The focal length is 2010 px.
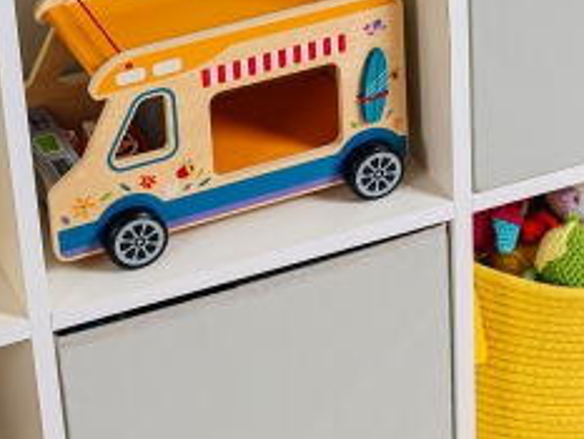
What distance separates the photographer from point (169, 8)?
1.55 meters

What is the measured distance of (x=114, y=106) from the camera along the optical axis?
1.46 m

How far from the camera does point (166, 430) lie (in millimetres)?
1566

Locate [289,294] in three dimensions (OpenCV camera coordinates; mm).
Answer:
(-2, 58, 1554)

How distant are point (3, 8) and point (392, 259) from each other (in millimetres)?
390

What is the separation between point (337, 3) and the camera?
1505 mm

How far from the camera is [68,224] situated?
1.50 m

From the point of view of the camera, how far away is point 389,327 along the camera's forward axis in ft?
5.30

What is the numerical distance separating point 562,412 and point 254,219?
1.16 ft

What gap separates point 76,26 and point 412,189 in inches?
11.6

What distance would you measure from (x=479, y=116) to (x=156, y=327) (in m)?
0.30

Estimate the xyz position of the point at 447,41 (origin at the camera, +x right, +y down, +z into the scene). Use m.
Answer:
(0.12, -0.13, 1.52)

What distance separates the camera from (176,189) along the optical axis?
153cm

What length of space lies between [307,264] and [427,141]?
14 centimetres

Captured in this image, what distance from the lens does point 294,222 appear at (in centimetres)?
158

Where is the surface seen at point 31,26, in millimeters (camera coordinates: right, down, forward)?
(-220, -163, 1741)

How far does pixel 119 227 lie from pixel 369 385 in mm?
264

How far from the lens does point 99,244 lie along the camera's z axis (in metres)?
1.52
